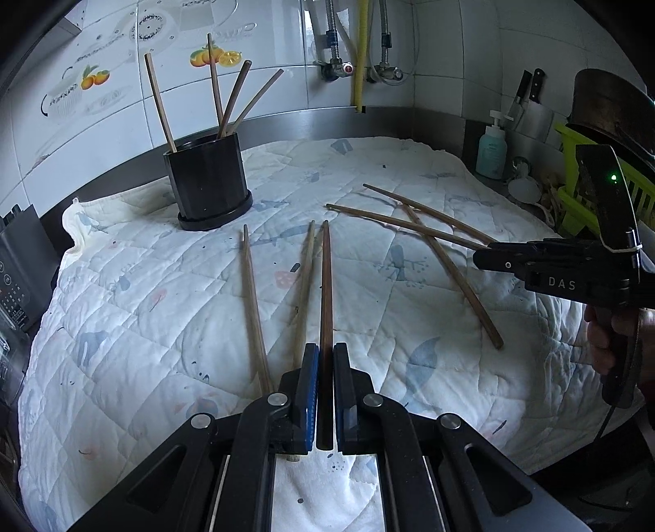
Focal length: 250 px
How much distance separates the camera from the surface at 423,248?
0.23 meters
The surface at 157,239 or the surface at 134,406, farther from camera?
the surface at 157,239
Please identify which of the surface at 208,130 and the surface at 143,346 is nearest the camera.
the surface at 143,346
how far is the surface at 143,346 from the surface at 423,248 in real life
0.27 meters
